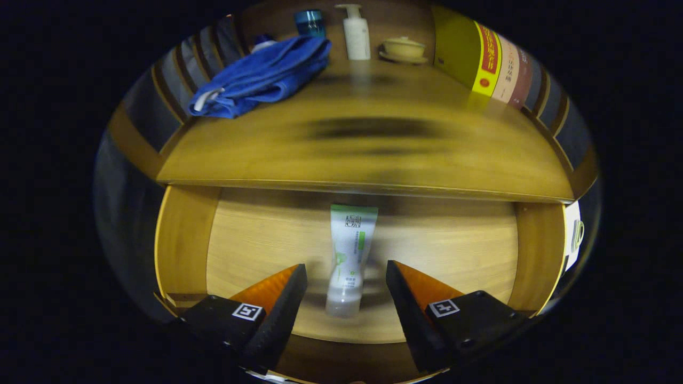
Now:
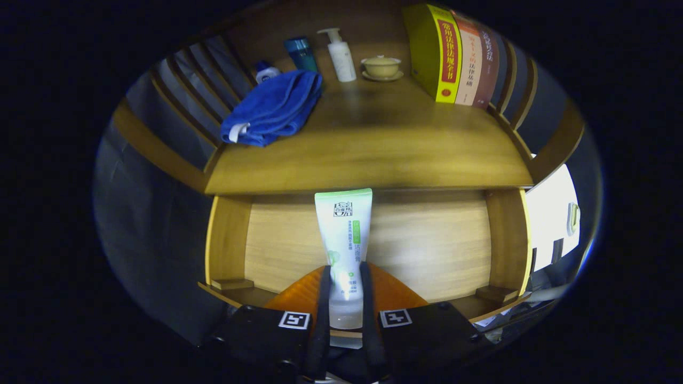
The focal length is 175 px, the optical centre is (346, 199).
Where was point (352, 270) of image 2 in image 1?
moved
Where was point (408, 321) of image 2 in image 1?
on the gripper
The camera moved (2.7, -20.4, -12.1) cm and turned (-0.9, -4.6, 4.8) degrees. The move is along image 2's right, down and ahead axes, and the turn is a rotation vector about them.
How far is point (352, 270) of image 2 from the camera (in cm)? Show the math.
In image 1: it moved, so can't triangulate
Depth by eye ≈ 12.4 cm
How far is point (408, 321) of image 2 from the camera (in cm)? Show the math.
In image 1: it moves with the camera, so can't triangulate
Depth by eye ≈ 5.4 cm
